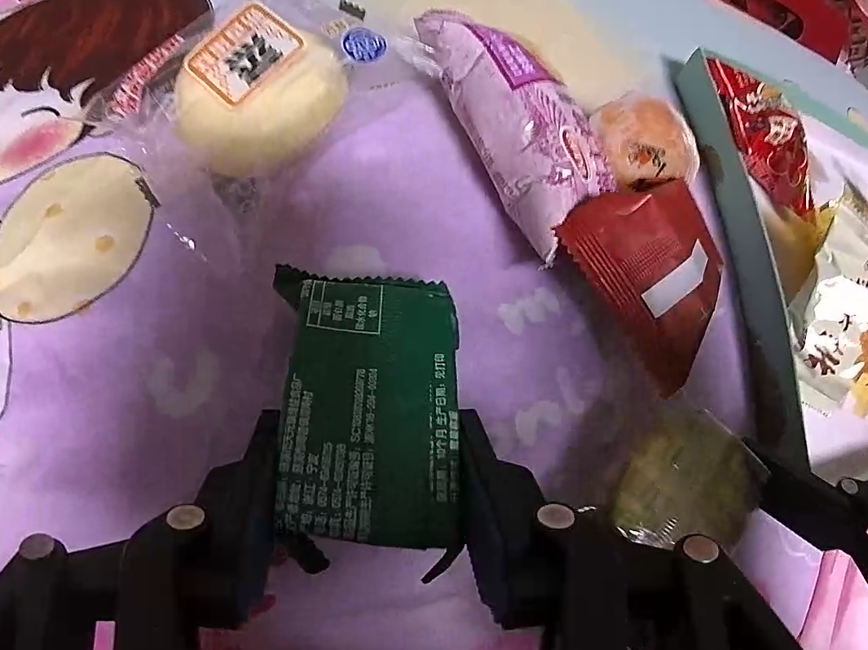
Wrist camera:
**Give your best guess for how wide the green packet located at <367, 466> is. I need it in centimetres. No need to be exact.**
4

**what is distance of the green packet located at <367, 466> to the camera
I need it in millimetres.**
101

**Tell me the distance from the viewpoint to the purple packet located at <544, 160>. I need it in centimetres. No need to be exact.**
15

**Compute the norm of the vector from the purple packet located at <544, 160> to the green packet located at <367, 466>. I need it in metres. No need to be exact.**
0.11

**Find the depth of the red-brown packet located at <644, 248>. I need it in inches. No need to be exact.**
5

